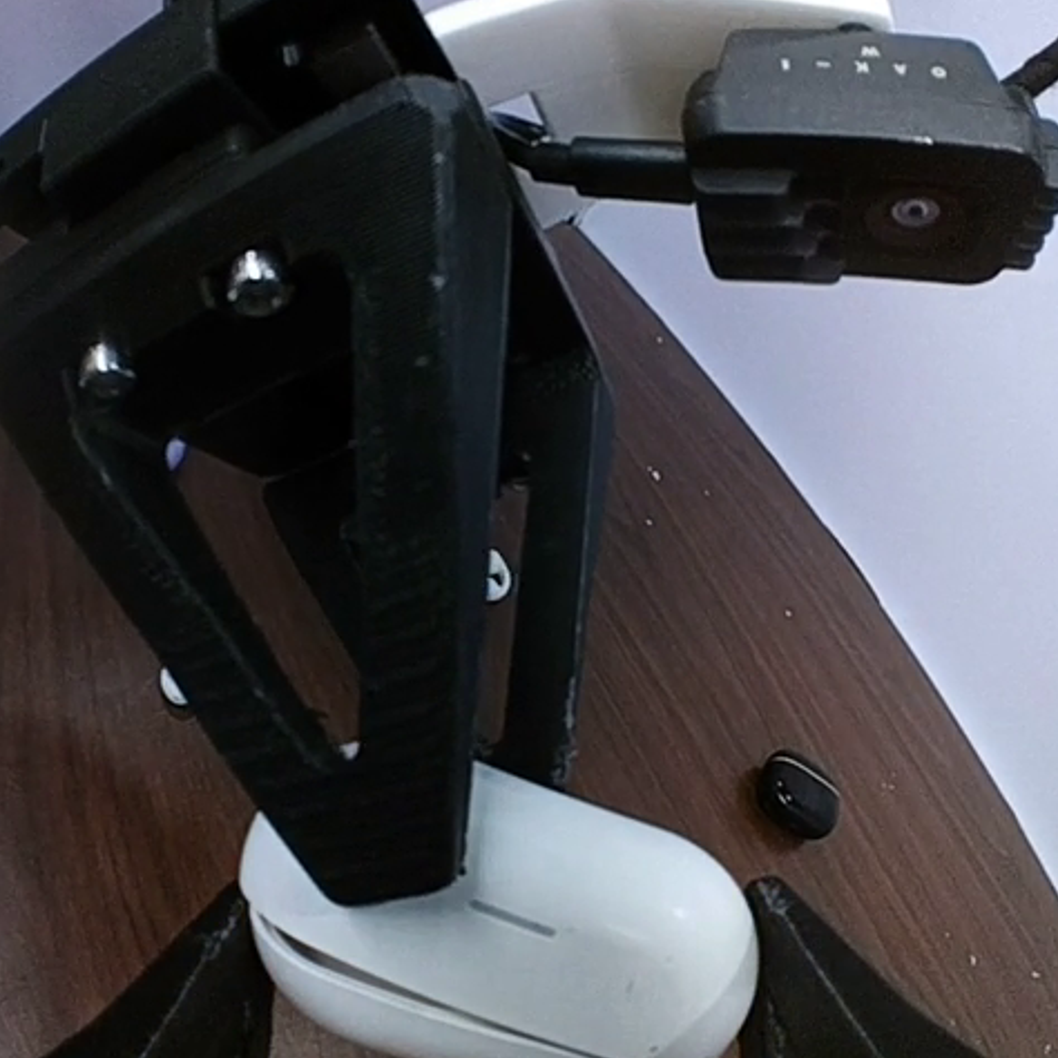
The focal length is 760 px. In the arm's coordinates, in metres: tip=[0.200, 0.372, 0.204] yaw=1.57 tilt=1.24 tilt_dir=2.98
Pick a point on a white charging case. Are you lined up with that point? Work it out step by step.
White charging case: at (527, 943)
Going straight down, the gripper lands at: (505, 929)
Gap right in the image: about -0.006 m (measured in the arm's xy plane; from this camera angle, the point appears right of the landing spot)
Gap up in the image: about -0.007 m
Image right, in the arm's axes = (cos(yaw), sin(yaw)) = (cos(1.57), sin(1.57)) = (0.001, 1.000)
Image up, in the arm's axes = (-sin(yaw), cos(yaw)) = (-1.000, 0.001)
Move = gap right * image right + gap up * image up = -0.006 * (0.001, 1.000) + (-0.007) * (-1.000, 0.001) = (0.007, -0.006) m
Target = tip + move = (0.200, 0.372) + (0.007, -0.006) = (0.207, 0.366) m
Length of the move = sqrt(0.007^2 + (-0.006)^2) = 0.009 m
Lined up (within 0.02 m)? 0.009 < 0.02, so yes
